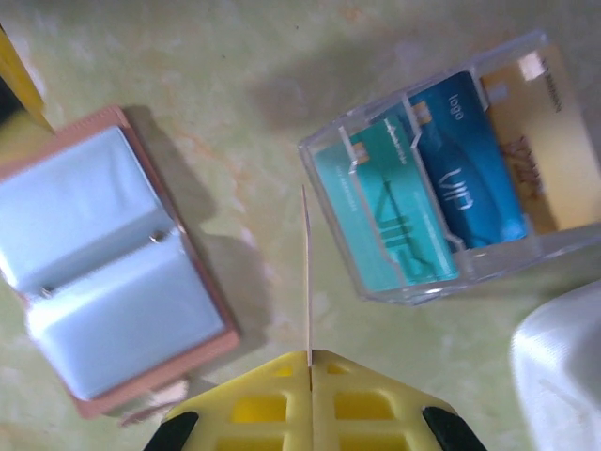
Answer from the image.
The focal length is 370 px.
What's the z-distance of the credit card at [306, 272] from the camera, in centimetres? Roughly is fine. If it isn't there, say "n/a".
23cm
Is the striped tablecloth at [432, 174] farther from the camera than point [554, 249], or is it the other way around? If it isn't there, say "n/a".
n/a
